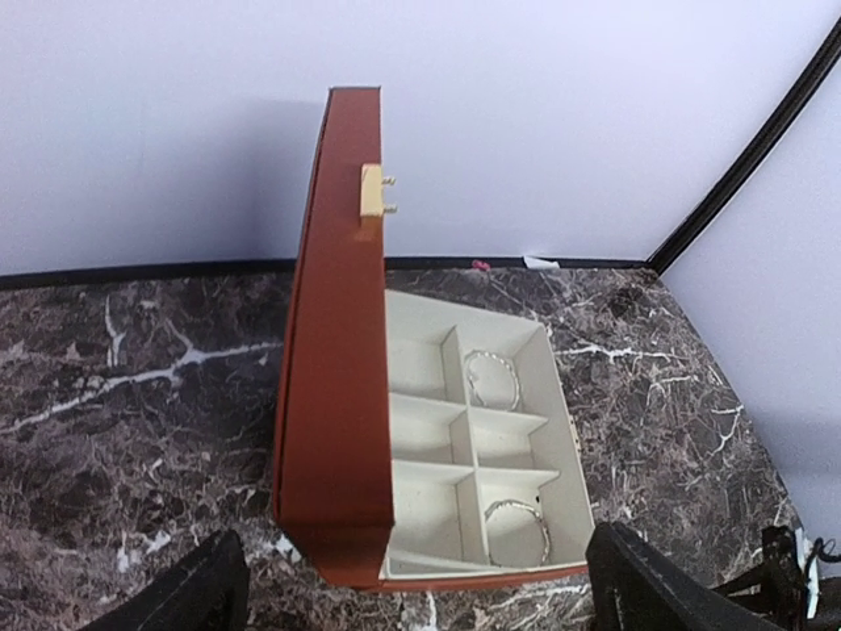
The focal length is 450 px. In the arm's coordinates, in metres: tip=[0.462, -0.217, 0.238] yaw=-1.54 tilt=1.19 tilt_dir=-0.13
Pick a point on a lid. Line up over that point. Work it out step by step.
Lid: pixel (334, 512)
Going straight down, the gripper lands at: (295, 615)
Gap right in the picture ~ -0.021 m, after correcting for the viewing angle (in raw pixels, the point is right of the landing spot)
Gap up in the picture ~ 0.009 m
Picture right, in the arm's axes = (cos(yaw), sin(yaw)) = (cos(-1.54), sin(-1.54)) = (0.031, -1.000)
Picture up, in the arm's axes = (-sin(yaw), cos(yaw)) = (1.000, 0.031)
Move = gap right * picture right + gap up * picture up = -0.021 * (0.031, -1.000) + 0.009 * (1.000, 0.031) = (0.008, 0.021) m
Goal = tip + move = (0.462, -0.217) + (0.008, 0.021) = (0.470, -0.196) m
Length of the move = sqrt(0.008**2 + 0.021**2) = 0.022 m
Lined up already (within 0.02 m)? 0.022 >= 0.02, so no
